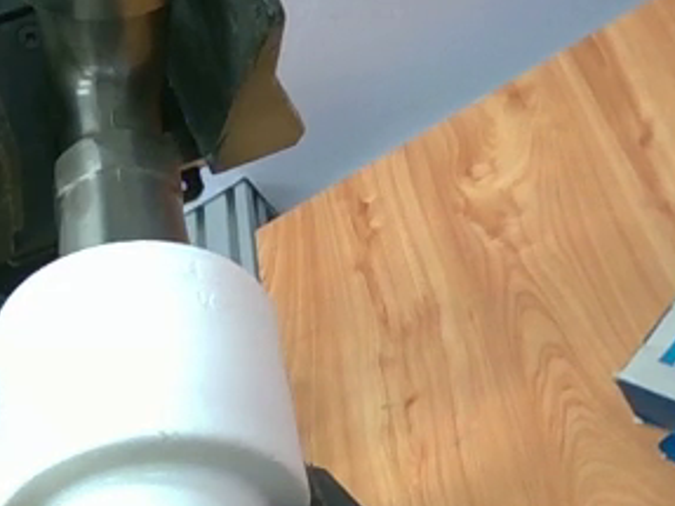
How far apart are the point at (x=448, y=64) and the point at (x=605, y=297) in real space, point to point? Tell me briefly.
Straight line: 26.7 cm.
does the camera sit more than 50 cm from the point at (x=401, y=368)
yes
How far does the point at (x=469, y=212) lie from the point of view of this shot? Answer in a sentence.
It's about 65.2 cm away.
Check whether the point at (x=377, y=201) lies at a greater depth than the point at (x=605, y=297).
yes
